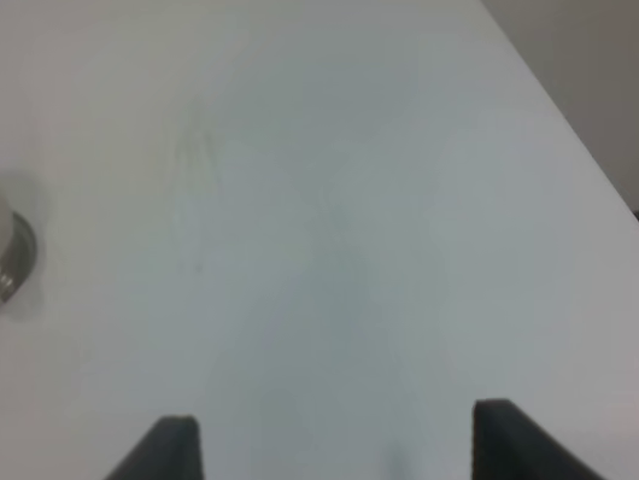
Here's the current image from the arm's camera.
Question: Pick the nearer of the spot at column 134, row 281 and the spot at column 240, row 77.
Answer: spot at column 134, row 281

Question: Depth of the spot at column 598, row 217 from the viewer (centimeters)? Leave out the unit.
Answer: 49.0

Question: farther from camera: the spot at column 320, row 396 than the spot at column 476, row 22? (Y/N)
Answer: N

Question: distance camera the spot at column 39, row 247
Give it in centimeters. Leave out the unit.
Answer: 46.6

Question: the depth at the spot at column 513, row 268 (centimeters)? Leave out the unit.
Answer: 46.2

